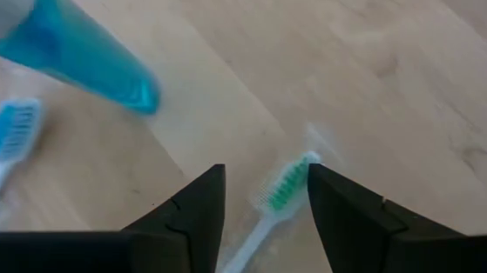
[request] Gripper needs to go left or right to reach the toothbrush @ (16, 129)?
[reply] Left.
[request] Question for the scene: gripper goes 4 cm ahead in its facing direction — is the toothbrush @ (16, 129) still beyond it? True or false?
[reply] False.
